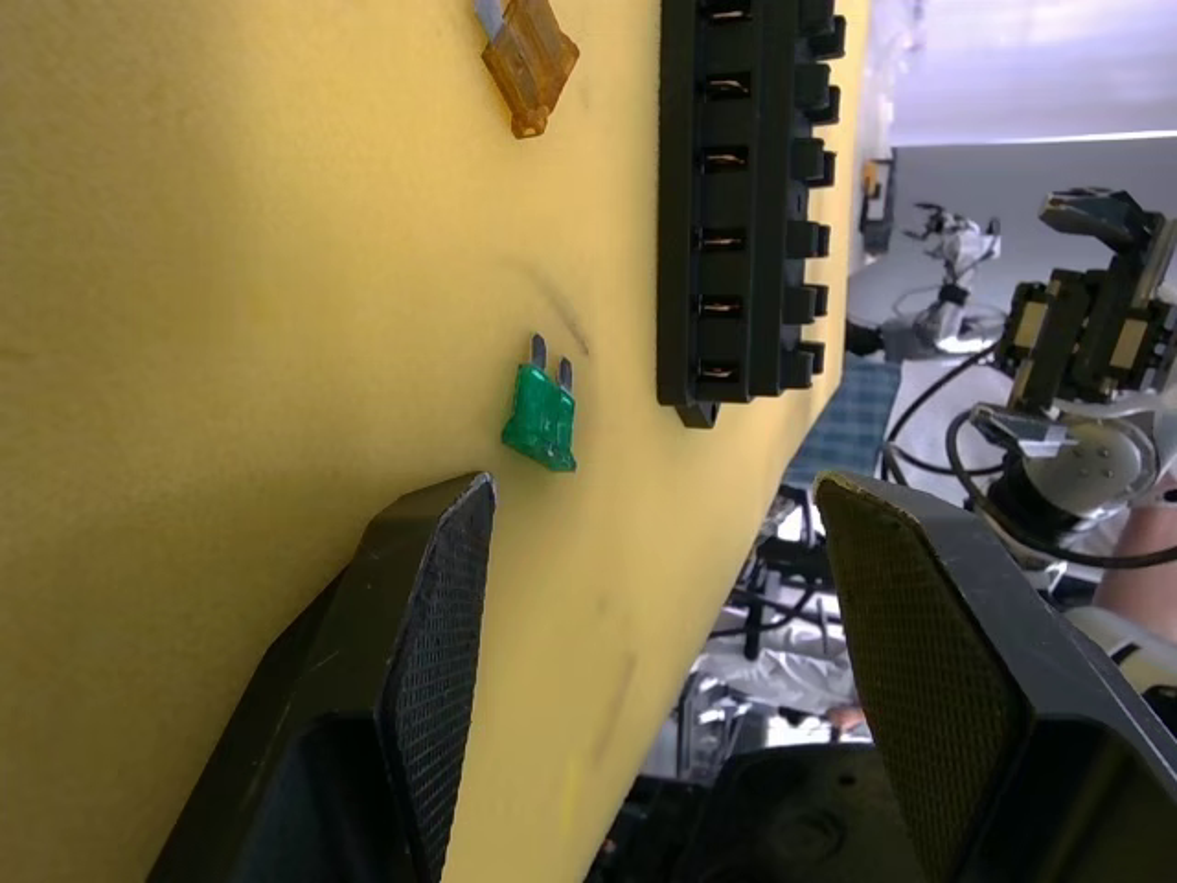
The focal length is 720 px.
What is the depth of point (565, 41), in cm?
11.2
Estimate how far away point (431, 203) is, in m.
0.092
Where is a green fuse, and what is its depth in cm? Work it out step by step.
Position in the image: (543, 414)
Endpoints: (536, 333), (540, 462)
Apparent span = √((540 - 536)² + (462 - 333)²) = 129 px
Physical span ≈ 2.1 cm
Depth = focal length · physical span / apparent span = 720 · 2.1 / 129 = 11.7 cm
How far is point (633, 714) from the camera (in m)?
0.174
